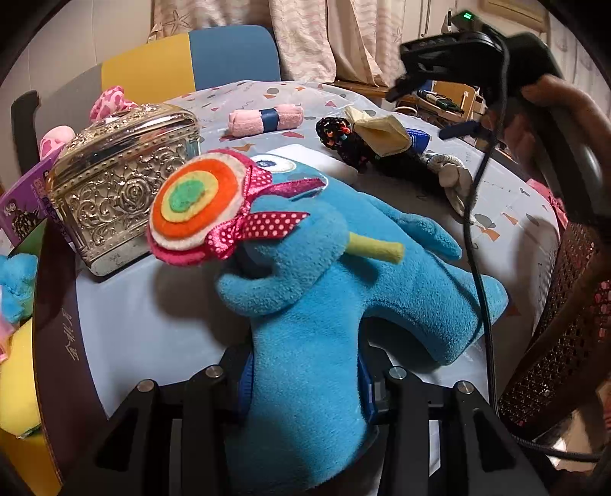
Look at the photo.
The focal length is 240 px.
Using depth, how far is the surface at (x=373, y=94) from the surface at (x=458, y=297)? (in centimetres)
105.6
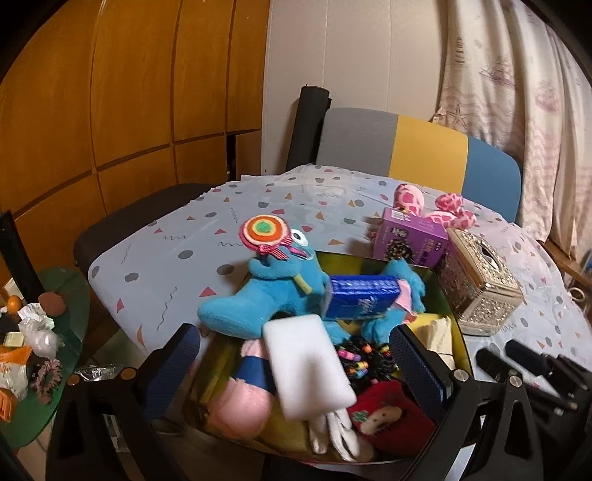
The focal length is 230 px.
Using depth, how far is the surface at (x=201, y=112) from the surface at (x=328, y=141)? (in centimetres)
66.4
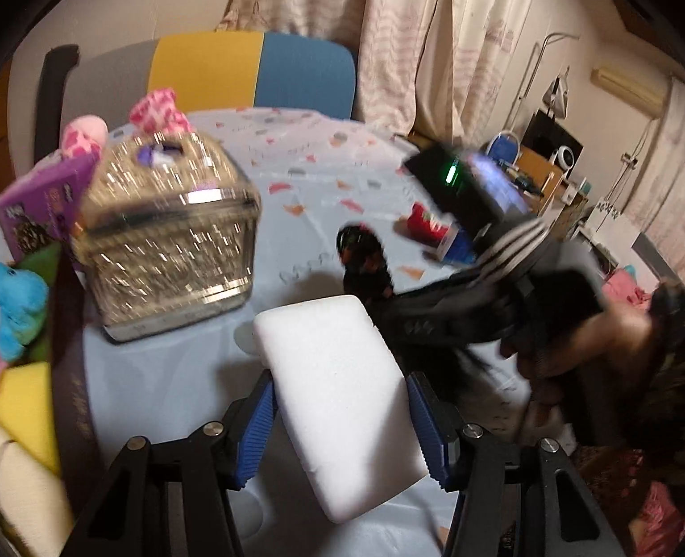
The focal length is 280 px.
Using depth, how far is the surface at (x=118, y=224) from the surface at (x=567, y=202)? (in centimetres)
251.4
